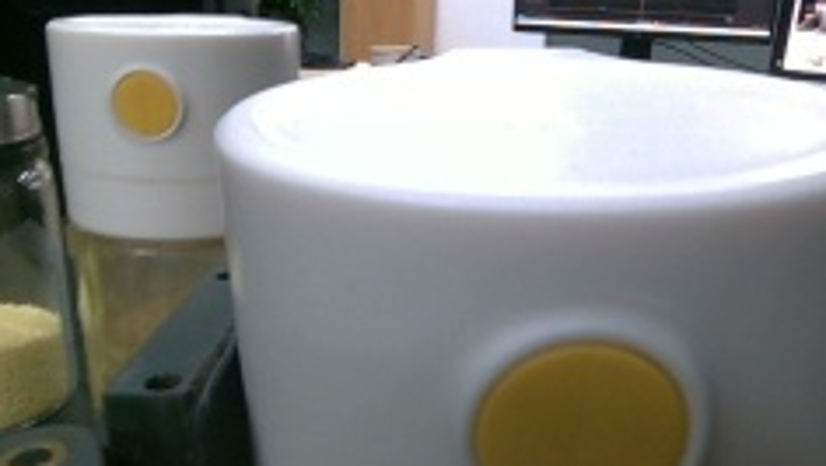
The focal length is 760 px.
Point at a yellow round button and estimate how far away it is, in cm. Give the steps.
Position in the image: (141, 96)
Edge pixels: (113, 105), (180, 105)
Size in the image = 180 − 113 = 67 px
Actual size ≈ 1.5 cm
Distance = focal length × actual size ÷ size in the image = 760 × 1.5 ÷ 67 = 17.0 cm
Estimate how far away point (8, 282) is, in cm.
22.8
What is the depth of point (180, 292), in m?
0.18
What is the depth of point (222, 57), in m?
0.17
